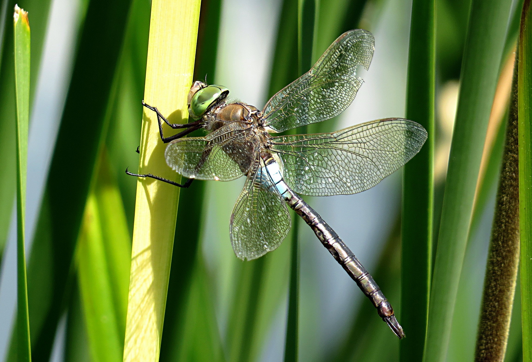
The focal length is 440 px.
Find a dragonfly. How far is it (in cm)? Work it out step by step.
Location: (293, 155)
Edge pixels: (161, 139), (402, 165)
Span in the image = sqrt((402 - 161)^2 + (165 - 139)^2) = 242 px
True span: about 5.2 cm
Depth = focal length * true span / span in the image = 440 * 5.2 / 242 = 9.5 cm
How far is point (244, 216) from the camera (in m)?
0.088
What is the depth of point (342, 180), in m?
0.099
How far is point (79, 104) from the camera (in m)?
0.073
